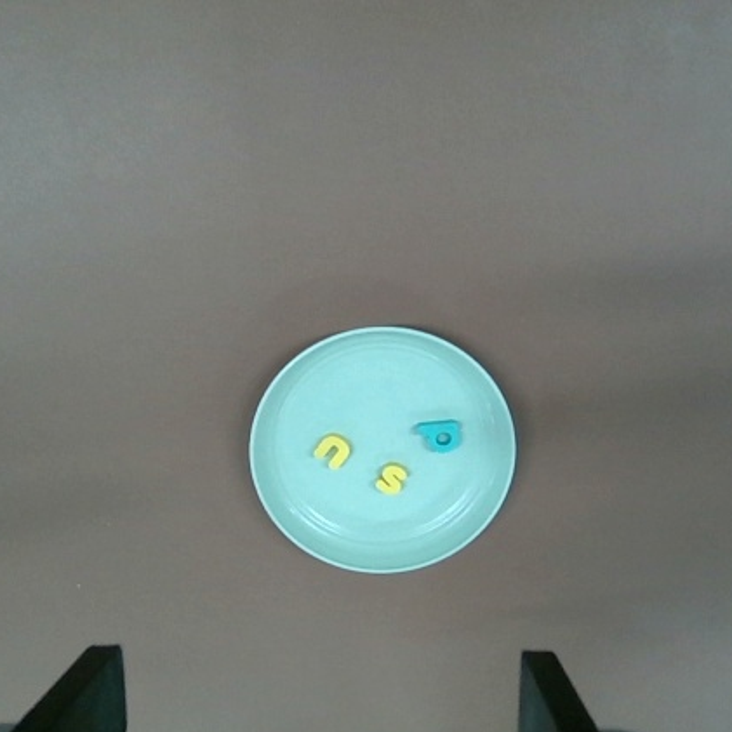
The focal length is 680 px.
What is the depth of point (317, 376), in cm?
50.1
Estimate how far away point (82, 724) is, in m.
0.128
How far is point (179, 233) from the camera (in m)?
0.470
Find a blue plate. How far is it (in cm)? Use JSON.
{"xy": [381, 444], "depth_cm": 52.1}
